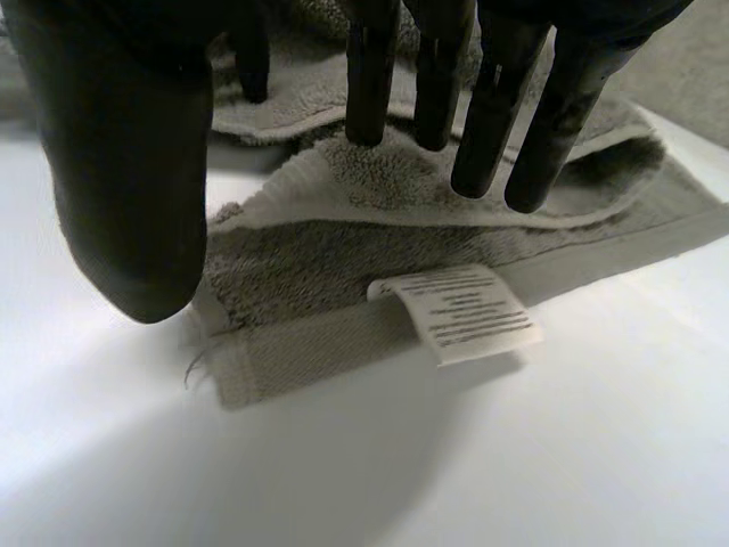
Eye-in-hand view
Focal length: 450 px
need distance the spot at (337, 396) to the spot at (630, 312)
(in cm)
14.3 cm.
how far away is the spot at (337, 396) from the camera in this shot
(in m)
0.134 m.
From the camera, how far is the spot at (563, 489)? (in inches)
5.1 in.
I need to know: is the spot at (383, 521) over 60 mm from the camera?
Yep.
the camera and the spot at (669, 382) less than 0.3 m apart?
Yep.
